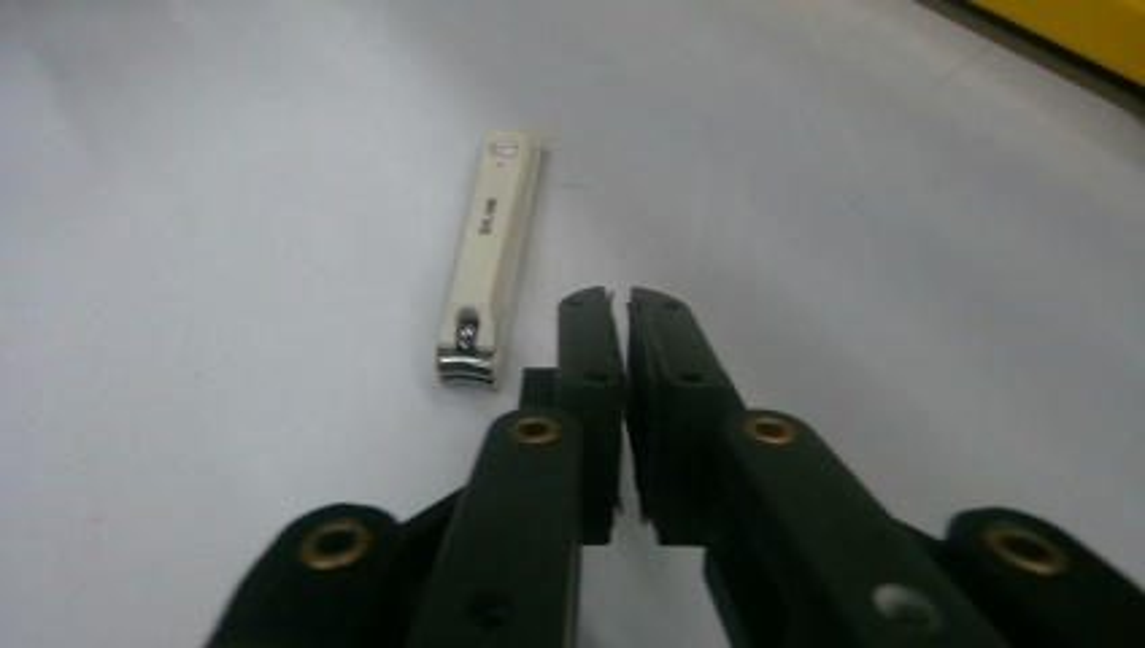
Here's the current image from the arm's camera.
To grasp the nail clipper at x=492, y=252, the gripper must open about 1.4 cm.
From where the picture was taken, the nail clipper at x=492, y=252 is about 12.9 cm away.
